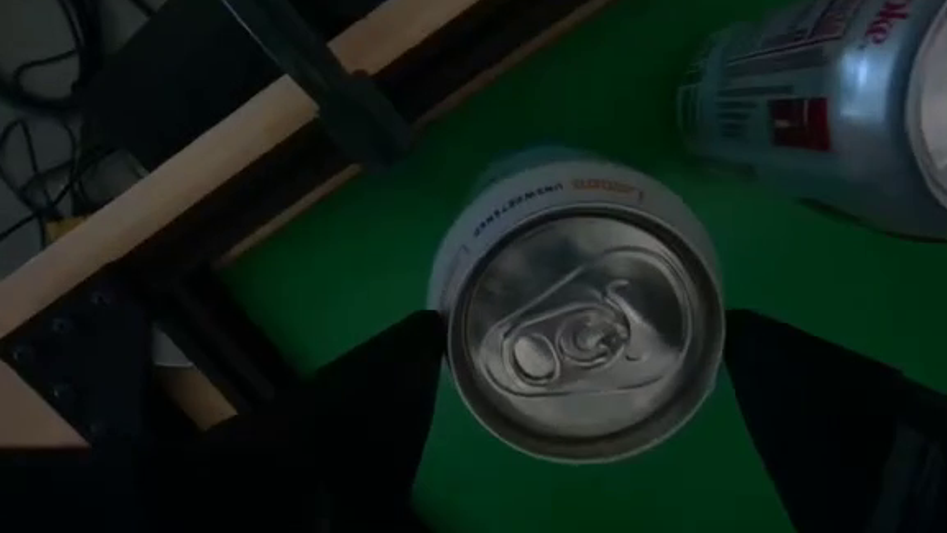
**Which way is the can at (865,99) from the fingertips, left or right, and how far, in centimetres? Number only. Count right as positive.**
5.1

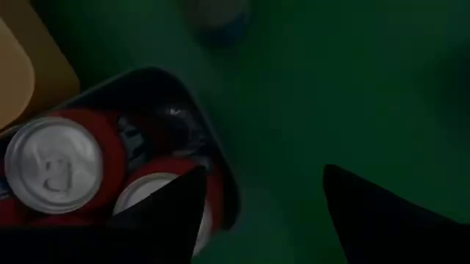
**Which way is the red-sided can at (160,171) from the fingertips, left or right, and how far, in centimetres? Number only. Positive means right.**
-5.6

